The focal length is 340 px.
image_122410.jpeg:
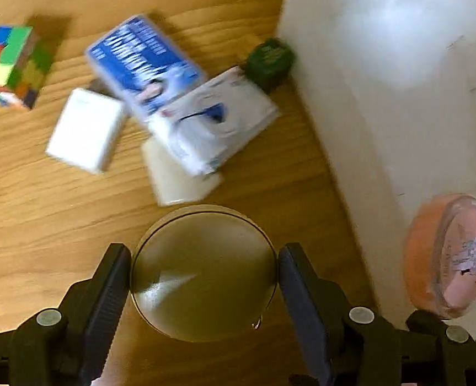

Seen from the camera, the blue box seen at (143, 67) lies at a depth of 0.24m.
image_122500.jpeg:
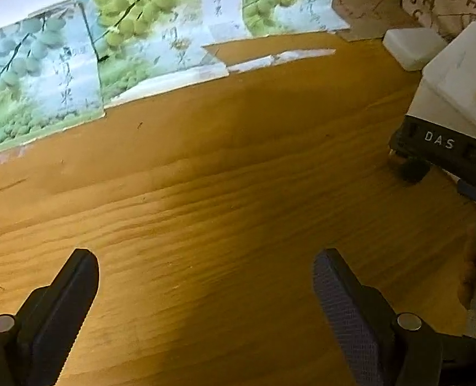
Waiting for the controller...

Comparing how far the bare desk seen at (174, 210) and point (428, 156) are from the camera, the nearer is point (428, 156).
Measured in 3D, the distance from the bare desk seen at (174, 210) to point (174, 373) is 0.14m.
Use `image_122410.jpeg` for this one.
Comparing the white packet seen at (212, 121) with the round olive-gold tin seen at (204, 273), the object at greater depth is the white packet.
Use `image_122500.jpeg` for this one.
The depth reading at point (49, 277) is 0.26m.
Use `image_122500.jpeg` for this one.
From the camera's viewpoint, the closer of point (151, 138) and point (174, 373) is point (174, 373).
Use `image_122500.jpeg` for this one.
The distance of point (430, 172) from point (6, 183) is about 0.46m.
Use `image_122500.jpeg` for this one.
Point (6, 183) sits 0.30m from the camera.
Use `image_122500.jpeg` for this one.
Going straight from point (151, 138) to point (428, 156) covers 0.26m.
